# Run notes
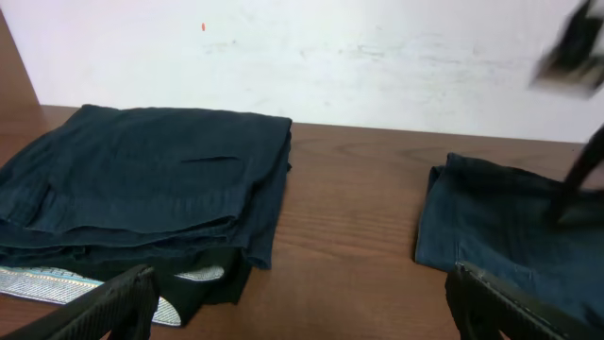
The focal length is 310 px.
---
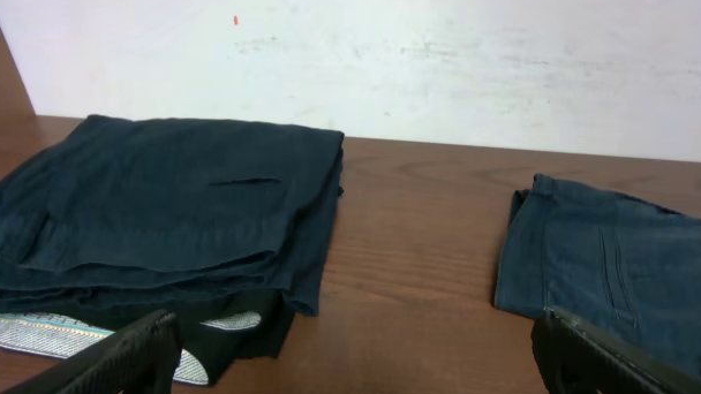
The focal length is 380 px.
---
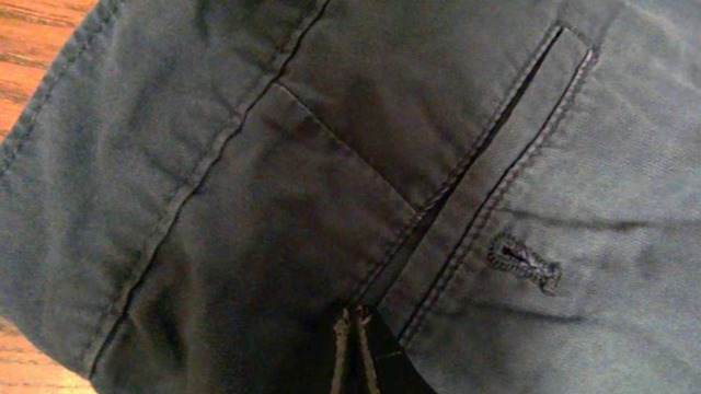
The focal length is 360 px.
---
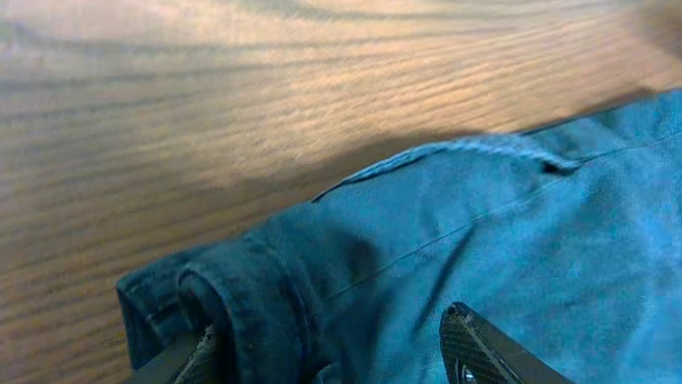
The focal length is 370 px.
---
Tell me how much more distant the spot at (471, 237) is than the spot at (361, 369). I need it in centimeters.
About 2.5cm.
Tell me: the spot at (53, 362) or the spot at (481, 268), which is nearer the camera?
The spot at (53, 362) sits closer.
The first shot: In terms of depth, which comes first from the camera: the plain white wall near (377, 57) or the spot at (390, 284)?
The spot at (390, 284), it seems.
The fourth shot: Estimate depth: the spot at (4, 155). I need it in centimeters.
Close to 13.2cm.
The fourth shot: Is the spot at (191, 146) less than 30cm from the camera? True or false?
True.
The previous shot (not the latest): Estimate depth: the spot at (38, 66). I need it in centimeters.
It's about 9.1cm away.
